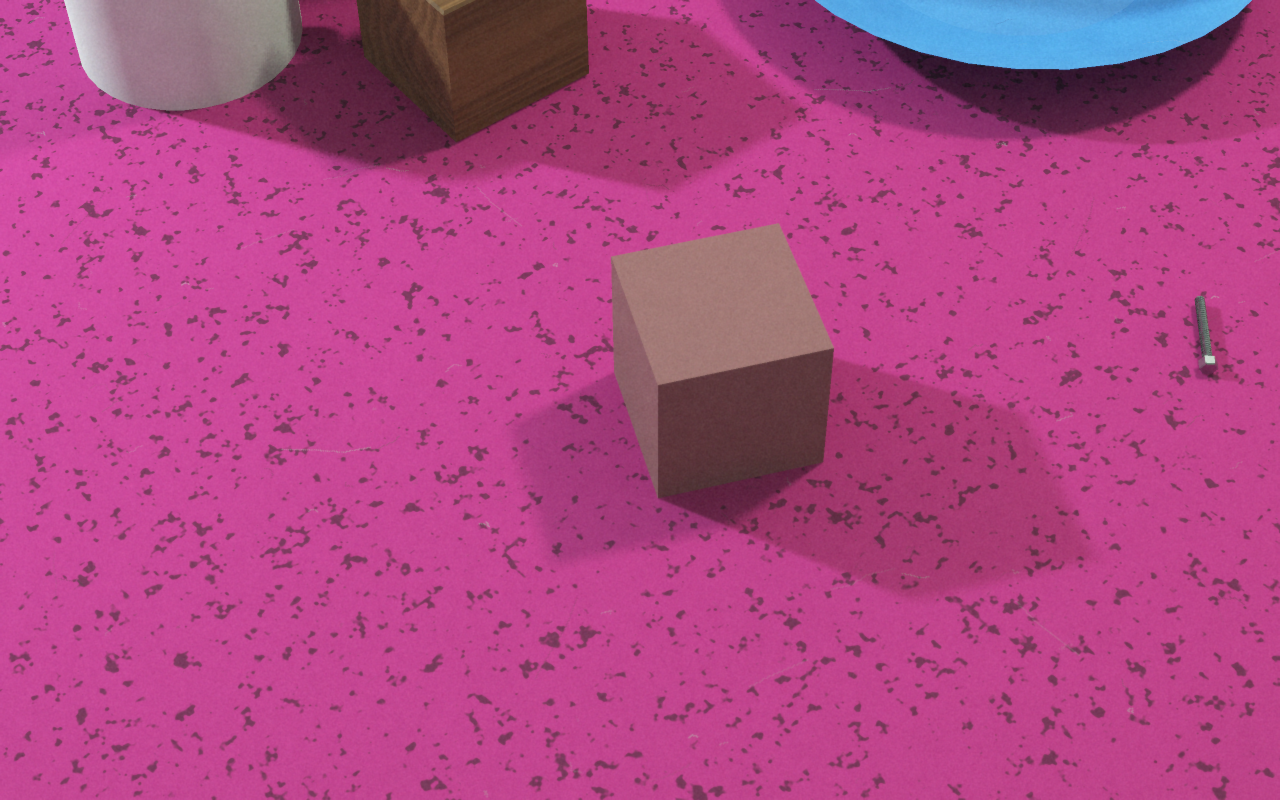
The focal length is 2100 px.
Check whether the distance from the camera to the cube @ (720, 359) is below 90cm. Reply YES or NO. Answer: YES
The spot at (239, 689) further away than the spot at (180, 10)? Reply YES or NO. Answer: NO
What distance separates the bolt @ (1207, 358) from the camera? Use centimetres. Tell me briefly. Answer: Maybe 59cm.
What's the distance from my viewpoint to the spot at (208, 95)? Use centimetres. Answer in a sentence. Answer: I'd estimate 67cm.
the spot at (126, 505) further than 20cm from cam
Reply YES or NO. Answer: YES
